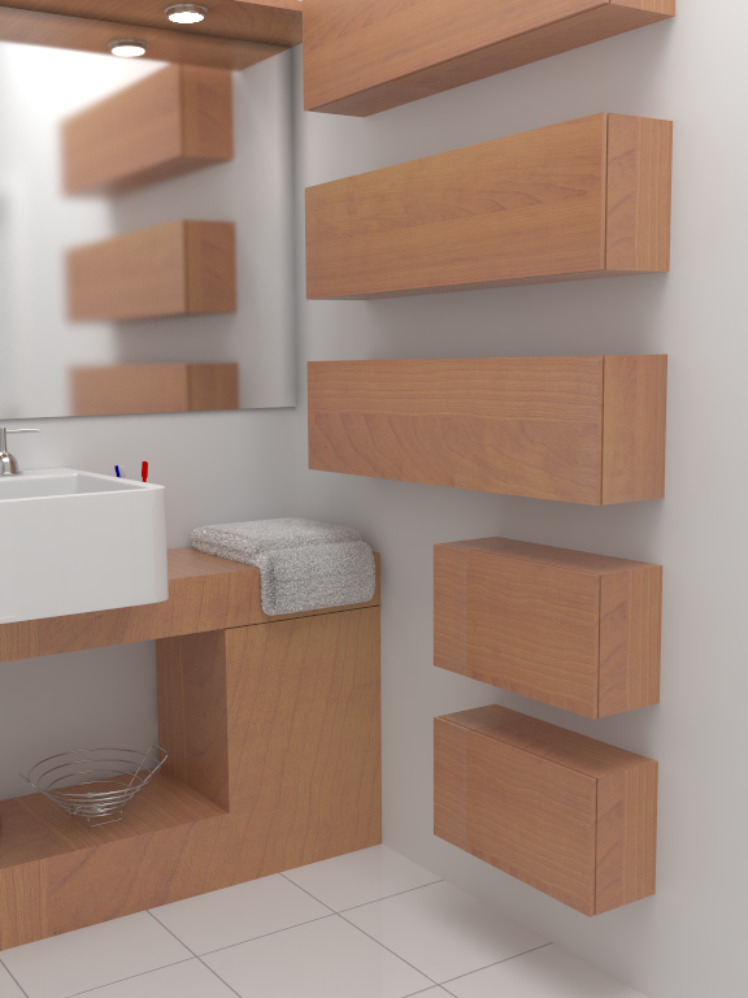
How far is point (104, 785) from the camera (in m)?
2.48
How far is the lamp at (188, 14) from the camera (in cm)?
253.0
